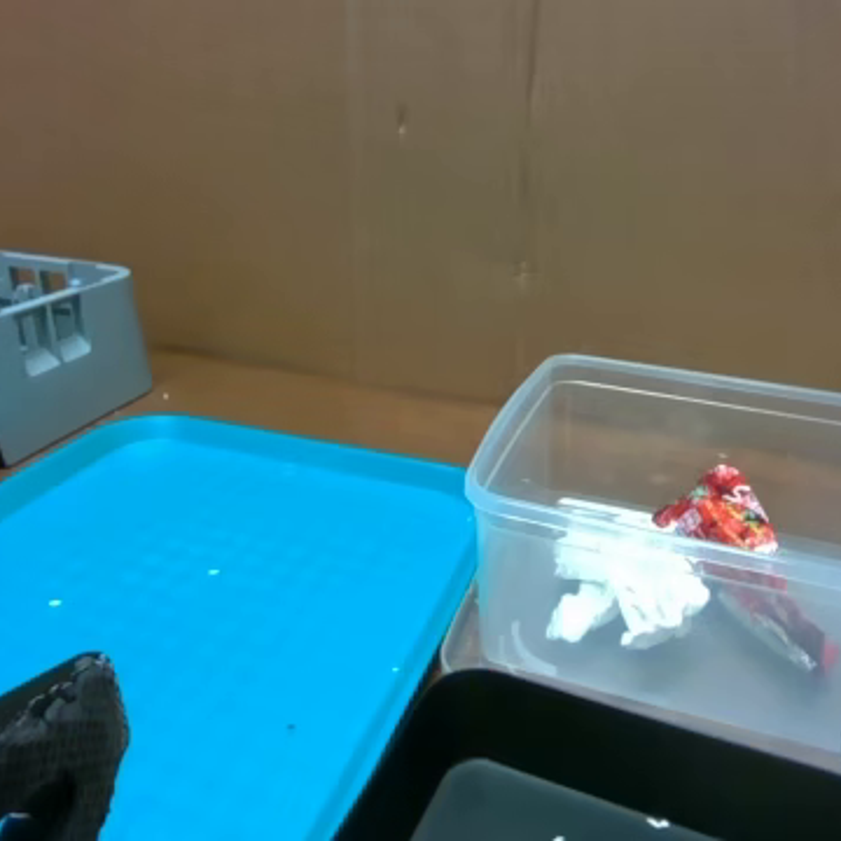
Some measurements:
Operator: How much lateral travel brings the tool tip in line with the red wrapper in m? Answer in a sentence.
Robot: It's 0.130 metres right.
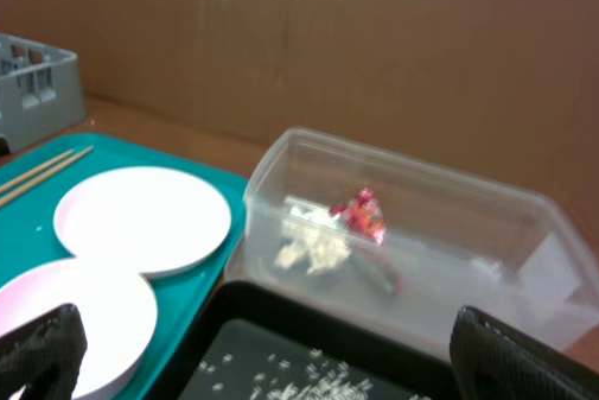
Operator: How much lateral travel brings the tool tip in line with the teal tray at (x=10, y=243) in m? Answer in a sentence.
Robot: It's 0.256 metres left.
